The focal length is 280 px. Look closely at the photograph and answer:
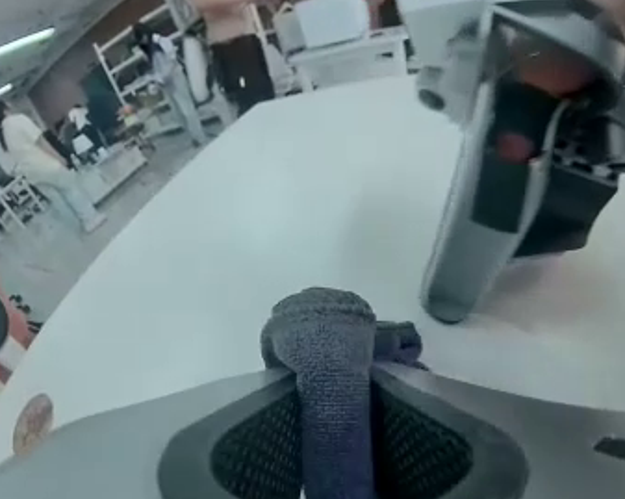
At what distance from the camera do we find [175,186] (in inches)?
15.93

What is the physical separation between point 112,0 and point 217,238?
6.229m

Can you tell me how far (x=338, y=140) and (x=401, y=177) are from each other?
14.3 cm

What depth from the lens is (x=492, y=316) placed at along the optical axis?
0.471ft

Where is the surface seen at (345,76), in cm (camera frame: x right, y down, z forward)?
(21.9, -116.0, 166.9)

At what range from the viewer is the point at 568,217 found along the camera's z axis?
0.117 m

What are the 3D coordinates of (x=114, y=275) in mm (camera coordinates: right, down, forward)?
(-215, 31, 271)

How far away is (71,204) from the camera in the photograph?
2.481 metres

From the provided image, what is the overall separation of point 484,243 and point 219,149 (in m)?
0.481

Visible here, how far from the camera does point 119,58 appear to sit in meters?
3.891

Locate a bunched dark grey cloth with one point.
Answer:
(334, 388)

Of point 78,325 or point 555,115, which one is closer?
point 555,115

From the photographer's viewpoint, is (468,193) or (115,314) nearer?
(468,193)

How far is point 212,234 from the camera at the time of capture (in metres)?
0.284

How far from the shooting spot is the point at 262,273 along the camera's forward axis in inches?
8.82

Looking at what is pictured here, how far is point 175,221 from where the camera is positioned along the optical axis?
1.063 feet

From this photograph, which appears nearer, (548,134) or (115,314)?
(548,134)

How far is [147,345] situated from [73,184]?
11.154ft
